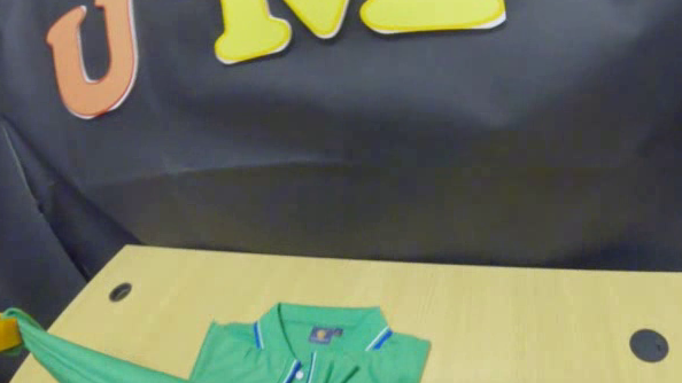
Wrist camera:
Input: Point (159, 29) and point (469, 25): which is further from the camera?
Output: point (159, 29)
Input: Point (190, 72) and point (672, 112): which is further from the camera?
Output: point (190, 72)
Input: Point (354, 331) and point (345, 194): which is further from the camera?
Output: point (345, 194)
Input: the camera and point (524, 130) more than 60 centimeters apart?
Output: no
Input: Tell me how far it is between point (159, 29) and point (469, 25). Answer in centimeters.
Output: approximately 41.2 centimeters
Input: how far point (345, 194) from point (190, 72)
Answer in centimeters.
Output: approximately 29.5 centimeters
